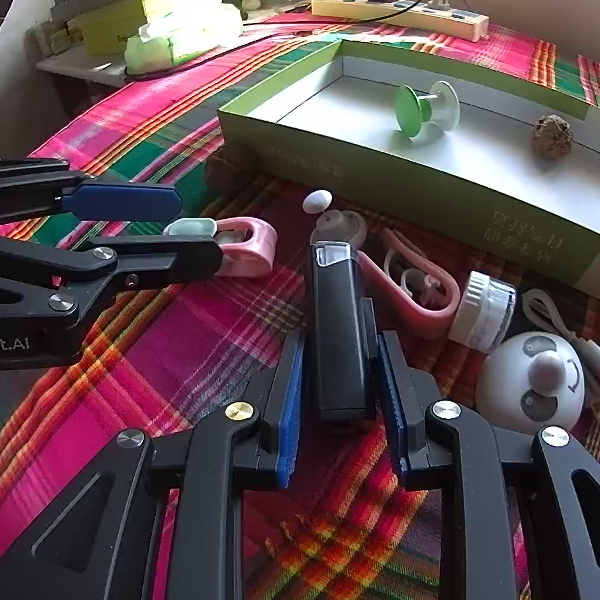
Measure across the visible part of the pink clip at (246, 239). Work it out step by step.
Actual size: about 2.5 cm
Opposite edges: (245, 277), (247, 217)
Apparent size = sqrt((247 - 245)^2 + (277 - 217)^2) = 60 px
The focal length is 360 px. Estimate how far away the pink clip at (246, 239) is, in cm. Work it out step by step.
Depth = focal length * actual size / apparent size = 360 * 2.5 / 60 = 15.0 cm
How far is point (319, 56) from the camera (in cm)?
24.6
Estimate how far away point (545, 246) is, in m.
0.136
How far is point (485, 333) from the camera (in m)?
0.115
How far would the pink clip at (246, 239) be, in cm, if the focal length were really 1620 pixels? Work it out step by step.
Depth = focal length * actual size / apparent size = 1620 * 2.5 / 60 = 67.5 cm
